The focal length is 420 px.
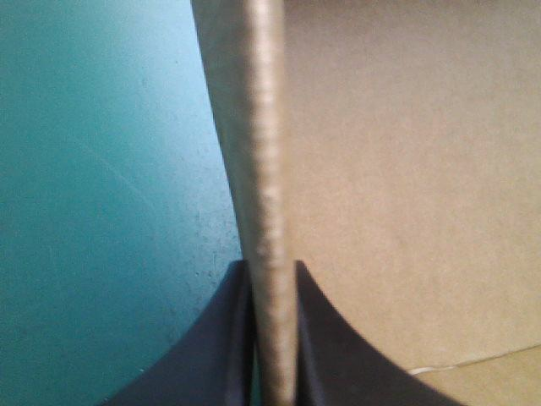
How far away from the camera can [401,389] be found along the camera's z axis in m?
0.061

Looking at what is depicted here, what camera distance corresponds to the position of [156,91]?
0.359m

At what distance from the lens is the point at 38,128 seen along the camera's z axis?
0.346 m

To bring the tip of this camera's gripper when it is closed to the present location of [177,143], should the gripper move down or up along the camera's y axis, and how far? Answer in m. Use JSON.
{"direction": "up", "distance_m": 0.064}

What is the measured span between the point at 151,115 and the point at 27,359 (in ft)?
0.666

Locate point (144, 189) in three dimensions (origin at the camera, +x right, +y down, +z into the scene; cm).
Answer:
(-9.8, 0.6, 33.5)

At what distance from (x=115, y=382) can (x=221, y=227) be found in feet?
0.430

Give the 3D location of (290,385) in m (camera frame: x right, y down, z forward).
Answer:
(0.005, 0.044, 0.090)

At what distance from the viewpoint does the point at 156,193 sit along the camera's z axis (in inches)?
13.17

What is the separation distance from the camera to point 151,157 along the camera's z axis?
343mm

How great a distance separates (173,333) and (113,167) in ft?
0.455

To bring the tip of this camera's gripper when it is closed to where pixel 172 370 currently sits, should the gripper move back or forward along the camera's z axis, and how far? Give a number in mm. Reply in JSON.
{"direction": "back", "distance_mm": 53}

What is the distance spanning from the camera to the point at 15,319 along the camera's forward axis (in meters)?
0.306

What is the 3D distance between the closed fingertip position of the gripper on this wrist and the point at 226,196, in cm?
21.9

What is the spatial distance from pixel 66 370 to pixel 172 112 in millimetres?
209

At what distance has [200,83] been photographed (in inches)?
14.26

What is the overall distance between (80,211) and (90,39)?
0.155 m

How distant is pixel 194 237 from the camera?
326 mm

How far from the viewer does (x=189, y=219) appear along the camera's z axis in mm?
330

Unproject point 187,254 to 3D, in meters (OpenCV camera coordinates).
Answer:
(-0.061, 0.056, 0.322)

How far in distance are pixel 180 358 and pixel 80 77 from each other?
34.4 centimetres

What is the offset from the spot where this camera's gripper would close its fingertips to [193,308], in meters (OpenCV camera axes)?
(-0.057, 0.063, 0.192)
